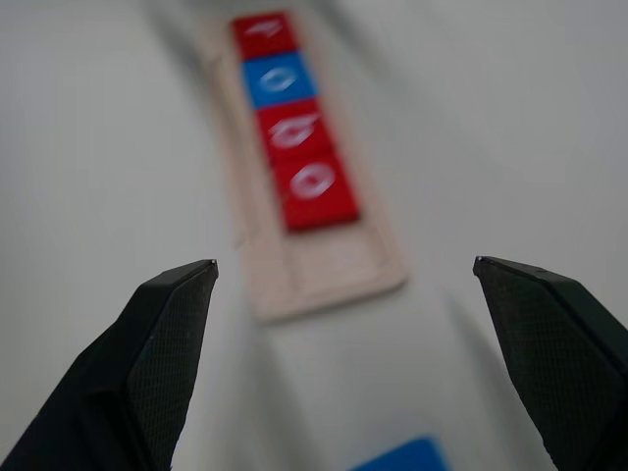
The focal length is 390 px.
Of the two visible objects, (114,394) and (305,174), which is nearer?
(114,394)

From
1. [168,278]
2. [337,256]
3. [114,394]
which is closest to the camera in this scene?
[114,394]

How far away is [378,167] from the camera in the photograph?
0.566ft

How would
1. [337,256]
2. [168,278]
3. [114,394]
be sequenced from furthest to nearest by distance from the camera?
1. [337,256]
2. [168,278]
3. [114,394]

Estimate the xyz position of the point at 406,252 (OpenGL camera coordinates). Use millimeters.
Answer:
(39, -7, -156)

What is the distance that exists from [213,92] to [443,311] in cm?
14.2

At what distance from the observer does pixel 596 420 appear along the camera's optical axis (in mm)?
61

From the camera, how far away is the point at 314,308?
144mm

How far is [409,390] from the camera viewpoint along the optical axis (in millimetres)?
134

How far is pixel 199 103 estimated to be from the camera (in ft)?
0.607

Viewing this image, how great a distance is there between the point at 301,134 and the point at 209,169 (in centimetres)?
4.3

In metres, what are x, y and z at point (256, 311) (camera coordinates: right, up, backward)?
(-0.020, -0.029, -0.145)

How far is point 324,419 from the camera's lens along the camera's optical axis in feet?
0.431

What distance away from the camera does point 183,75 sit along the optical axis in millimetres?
191

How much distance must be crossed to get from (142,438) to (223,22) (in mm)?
202

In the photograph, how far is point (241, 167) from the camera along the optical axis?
0.166 metres

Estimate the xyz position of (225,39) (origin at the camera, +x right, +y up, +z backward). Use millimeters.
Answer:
(-42, 99, -194)

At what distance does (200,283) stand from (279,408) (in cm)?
6.4

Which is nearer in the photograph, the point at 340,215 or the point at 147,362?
the point at 147,362

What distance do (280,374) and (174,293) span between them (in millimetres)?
74

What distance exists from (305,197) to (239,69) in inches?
3.06

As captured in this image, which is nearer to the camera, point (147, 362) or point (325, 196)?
point (147, 362)

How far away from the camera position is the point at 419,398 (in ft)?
0.435
